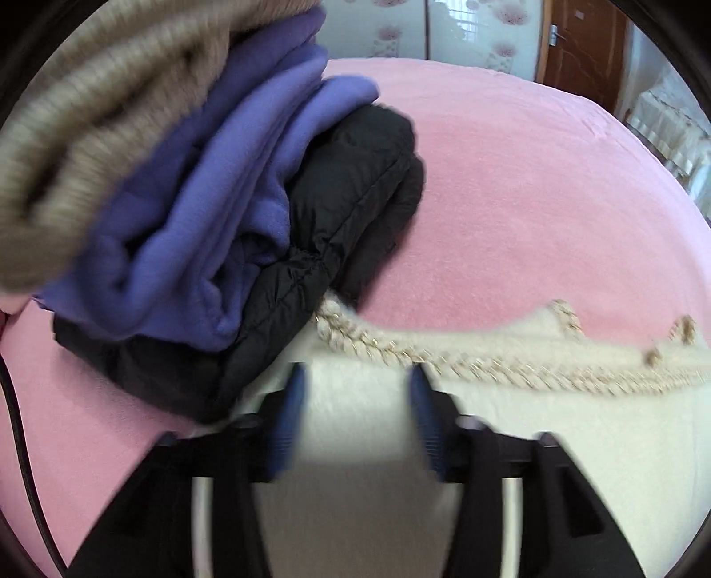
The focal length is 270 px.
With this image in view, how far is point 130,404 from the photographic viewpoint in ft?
0.41

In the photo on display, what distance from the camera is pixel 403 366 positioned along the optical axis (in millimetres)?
129

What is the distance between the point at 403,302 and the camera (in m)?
0.18

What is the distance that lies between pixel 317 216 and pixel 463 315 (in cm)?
11.0

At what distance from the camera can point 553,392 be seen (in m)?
0.11

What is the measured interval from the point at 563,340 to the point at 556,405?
43 mm

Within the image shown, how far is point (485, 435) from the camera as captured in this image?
0.07 meters

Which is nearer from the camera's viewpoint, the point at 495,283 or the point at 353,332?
the point at 353,332

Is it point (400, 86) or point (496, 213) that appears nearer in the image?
point (496, 213)

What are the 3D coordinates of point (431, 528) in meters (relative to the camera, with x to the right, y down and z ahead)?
(0.034, 0.101, 0.086)

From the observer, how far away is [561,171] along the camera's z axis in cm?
25.2

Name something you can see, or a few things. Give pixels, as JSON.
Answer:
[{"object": "cream sweater", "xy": [604, 448]}]

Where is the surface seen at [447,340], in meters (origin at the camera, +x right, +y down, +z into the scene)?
(0.048, 0.020, 0.136)

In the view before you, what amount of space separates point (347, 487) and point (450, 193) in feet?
0.80

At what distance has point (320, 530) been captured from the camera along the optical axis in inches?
3.58

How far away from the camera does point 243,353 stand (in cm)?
10.2

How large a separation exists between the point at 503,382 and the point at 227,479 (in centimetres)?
12.6

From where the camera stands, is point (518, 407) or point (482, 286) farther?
point (482, 286)
